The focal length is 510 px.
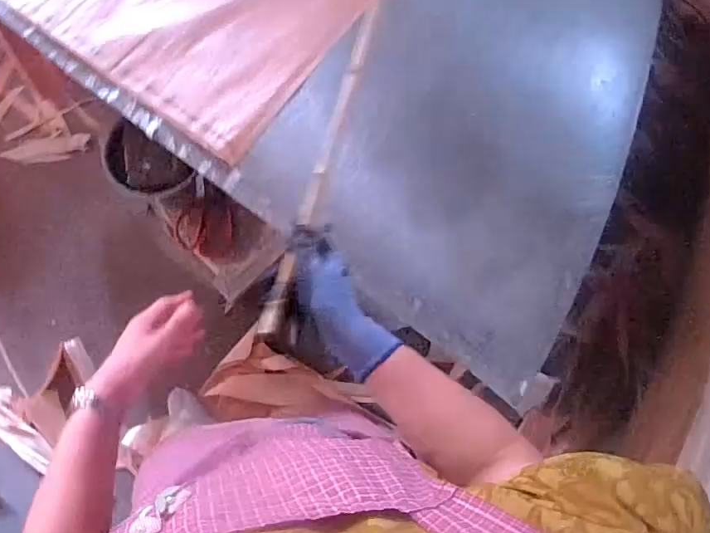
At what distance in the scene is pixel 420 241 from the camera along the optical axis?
2.335 ft

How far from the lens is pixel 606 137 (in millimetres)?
826

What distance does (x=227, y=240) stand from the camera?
83.3cm

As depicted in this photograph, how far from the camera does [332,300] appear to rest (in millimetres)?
501

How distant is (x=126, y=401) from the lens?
0.45 meters

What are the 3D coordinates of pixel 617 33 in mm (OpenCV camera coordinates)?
(569, -447, 878)

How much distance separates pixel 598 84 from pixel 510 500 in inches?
32.82

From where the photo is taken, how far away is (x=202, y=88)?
697 mm

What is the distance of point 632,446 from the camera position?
125.2cm

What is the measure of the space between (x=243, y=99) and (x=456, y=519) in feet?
2.06

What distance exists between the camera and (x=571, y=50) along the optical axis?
2.776 feet

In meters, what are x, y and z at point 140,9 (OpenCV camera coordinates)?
(-0.343, -0.420, 0.706)

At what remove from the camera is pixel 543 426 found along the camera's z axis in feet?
4.69

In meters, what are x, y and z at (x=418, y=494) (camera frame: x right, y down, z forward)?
(0.042, 0.135, 0.281)

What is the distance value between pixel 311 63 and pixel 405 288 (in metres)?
0.36
